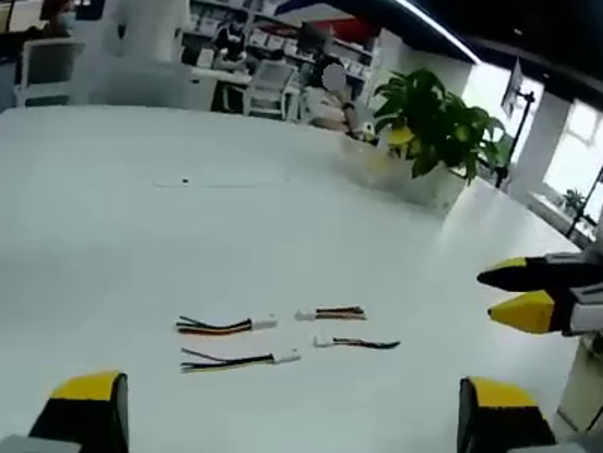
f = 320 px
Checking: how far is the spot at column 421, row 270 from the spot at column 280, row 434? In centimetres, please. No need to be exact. Roughly 35 cm.
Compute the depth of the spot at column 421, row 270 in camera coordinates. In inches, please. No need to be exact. Roughly 18 in.
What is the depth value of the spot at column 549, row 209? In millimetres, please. Roughly 2677 mm.
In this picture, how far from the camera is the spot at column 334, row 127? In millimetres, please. Roughly 1970 mm.
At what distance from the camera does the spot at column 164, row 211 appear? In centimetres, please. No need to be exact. Roughly 40 cm.
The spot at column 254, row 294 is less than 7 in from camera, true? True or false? False.
